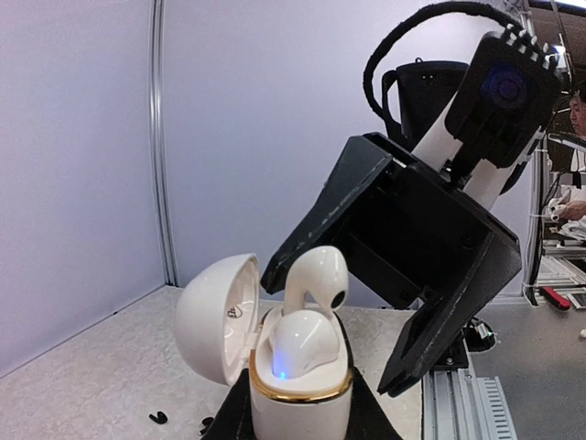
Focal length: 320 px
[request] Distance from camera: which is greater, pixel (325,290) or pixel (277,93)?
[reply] pixel (277,93)
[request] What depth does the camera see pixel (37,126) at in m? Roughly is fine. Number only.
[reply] 0.52
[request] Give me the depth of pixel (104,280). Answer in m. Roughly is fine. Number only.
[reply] 0.72
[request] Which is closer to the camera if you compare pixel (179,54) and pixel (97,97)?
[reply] pixel (97,97)
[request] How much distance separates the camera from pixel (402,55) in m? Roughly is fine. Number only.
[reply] 0.66
